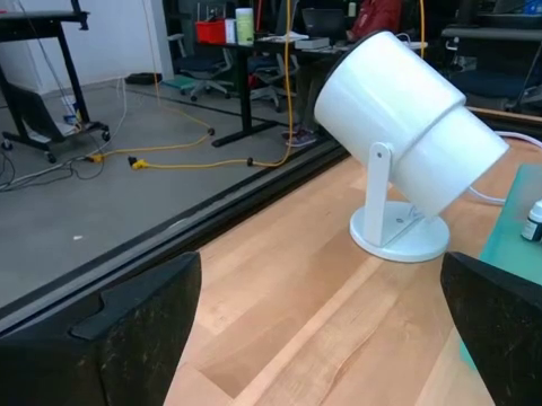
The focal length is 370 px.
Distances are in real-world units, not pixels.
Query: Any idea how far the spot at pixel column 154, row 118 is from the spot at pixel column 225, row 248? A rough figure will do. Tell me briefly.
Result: Approximately 10 feet.
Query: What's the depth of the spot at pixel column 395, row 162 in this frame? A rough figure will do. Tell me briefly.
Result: Looks like 1 foot.
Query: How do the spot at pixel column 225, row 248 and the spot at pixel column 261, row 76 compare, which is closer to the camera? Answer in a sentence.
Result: I'd say the spot at pixel column 225, row 248.
